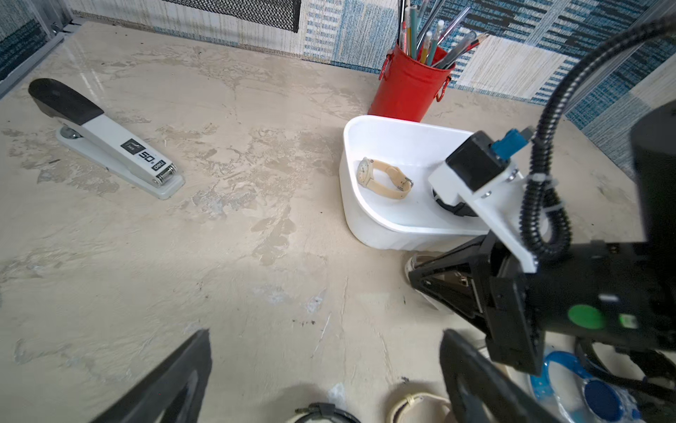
The distance separating the beige-strap watch near x=383, y=179 from the fingertips is 27 cm.
In the pointing direction, the distance still to close between the jaws and the storage box near x=365, y=220 is 14 cm.
The left-right offset of the storage box near x=365, y=220 with respect to the end effector is 4 cm to the right.
